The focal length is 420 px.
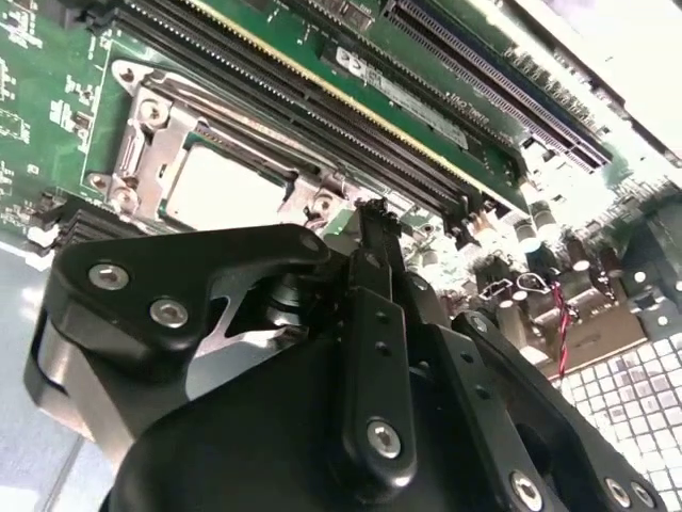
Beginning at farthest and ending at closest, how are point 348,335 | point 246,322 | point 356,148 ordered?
point 356,148 > point 246,322 > point 348,335

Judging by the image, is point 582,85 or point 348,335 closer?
point 582,85

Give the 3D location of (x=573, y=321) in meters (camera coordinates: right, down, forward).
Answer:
(0.108, 0.031, 0.193)

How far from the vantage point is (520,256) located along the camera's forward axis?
0.19 metres

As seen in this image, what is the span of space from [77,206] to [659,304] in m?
0.24

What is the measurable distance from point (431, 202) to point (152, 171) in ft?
0.35

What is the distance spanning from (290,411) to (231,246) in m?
0.04

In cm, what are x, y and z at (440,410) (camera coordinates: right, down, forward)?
(2.0, 3.0, 8.2)

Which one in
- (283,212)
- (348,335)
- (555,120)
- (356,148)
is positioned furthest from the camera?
(283,212)

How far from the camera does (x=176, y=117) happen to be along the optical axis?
0.14m

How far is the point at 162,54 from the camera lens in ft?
0.43

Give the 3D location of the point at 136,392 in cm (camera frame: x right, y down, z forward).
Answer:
(-3.3, 2.3, 6.9)

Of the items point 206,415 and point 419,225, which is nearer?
point 206,415

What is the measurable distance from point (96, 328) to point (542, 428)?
9.0 cm

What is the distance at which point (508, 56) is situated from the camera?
124mm

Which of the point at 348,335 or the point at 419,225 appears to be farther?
the point at 419,225

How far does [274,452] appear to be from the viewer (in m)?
0.06

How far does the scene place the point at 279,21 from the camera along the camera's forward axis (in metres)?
0.11

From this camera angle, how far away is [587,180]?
155 mm

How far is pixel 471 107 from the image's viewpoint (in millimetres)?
139

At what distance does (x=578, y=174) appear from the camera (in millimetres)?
154

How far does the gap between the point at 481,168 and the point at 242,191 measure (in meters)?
0.09
